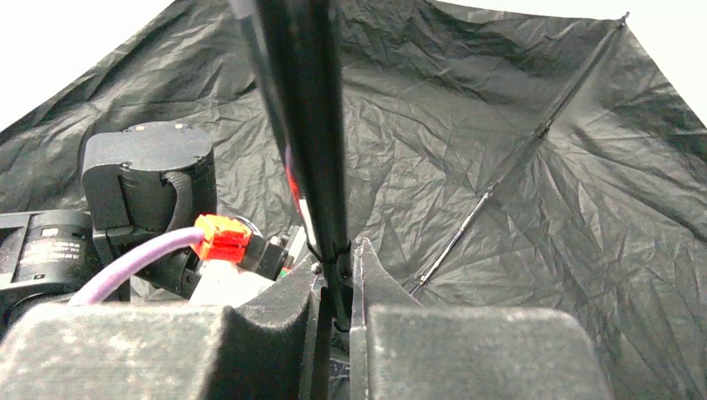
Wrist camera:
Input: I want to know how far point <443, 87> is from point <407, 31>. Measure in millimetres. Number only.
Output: 106
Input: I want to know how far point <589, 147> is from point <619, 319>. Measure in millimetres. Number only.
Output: 233
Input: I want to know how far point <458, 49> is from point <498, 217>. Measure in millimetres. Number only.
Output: 262
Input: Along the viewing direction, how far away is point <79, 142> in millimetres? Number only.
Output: 459
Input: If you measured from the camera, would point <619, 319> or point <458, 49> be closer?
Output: point <619, 319>
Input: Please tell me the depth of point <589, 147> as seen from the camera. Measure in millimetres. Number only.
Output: 491
